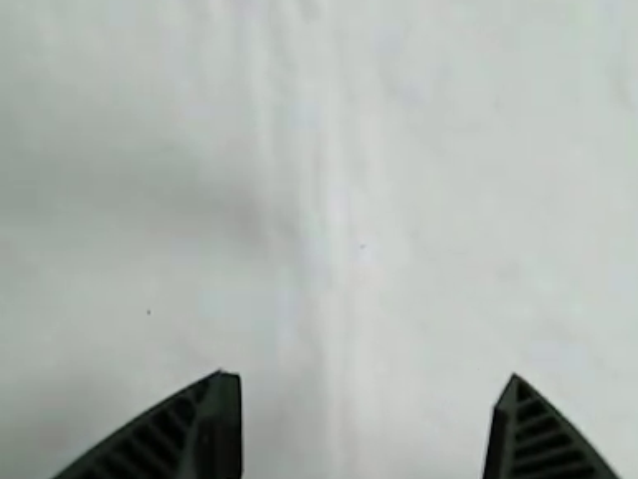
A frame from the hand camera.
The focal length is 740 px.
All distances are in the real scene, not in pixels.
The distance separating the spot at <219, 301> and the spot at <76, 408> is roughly 1.8 inches.
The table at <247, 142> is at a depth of 6.3 inches.
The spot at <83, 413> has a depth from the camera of 7.1 inches.
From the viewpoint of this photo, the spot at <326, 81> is 6.2 inches away.
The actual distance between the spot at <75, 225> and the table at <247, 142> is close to 1.7 inches.
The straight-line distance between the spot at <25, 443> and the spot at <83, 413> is 0.7 inches.
